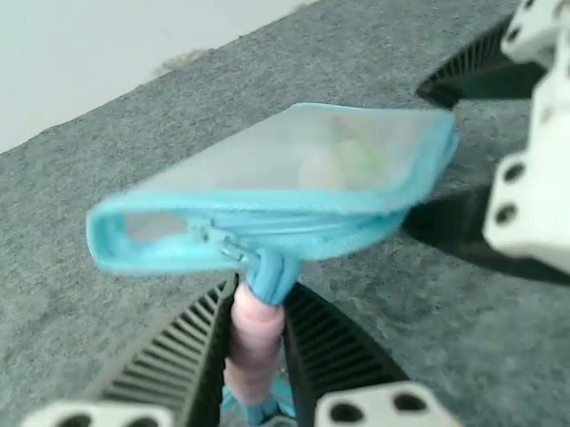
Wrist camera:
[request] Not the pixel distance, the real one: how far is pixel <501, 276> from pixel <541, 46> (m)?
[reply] 0.126 m
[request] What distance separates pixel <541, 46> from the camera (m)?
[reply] 0.119 m
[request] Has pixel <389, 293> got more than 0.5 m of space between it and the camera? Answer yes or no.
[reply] no
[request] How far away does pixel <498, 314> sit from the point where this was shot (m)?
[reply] 0.199 m
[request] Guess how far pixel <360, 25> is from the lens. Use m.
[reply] 0.342 m
